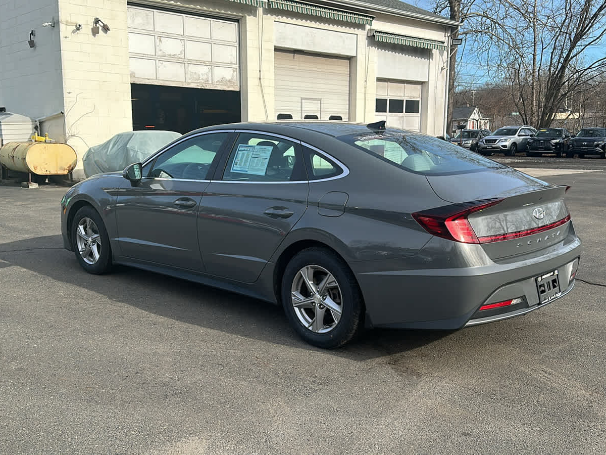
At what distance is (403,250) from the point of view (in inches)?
147

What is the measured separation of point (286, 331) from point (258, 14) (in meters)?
16.6

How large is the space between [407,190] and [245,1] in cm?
1602

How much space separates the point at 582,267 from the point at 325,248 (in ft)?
12.2

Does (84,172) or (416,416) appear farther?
(84,172)

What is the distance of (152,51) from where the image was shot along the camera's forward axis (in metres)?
17.1

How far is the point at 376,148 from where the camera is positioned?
4384mm

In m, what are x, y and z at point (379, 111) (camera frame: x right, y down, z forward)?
(3.05, -4.61, 24.75)

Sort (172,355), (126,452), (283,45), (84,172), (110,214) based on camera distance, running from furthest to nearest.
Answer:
(283,45)
(84,172)
(110,214)
(172,355)
(126,452)

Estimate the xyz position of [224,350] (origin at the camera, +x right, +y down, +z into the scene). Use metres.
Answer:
(-0.53, 0.82, 4.14)

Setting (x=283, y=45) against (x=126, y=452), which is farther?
(x=283, y=45)

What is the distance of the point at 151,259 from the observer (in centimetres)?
541

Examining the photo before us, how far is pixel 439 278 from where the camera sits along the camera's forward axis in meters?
3.64

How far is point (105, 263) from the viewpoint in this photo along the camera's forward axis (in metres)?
5.93

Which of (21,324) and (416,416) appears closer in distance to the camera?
(416,416)

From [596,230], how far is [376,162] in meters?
5.98

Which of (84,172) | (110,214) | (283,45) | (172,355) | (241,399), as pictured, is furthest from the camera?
(283,45)

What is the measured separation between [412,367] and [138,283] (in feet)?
9.73

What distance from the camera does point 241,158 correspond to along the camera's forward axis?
4855 mm

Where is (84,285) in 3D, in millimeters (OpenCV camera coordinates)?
(-2026, 541, 5719)

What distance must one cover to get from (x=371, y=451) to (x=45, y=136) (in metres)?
14.5

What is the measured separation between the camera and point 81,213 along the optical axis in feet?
20.2

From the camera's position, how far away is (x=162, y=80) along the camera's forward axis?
1745cm
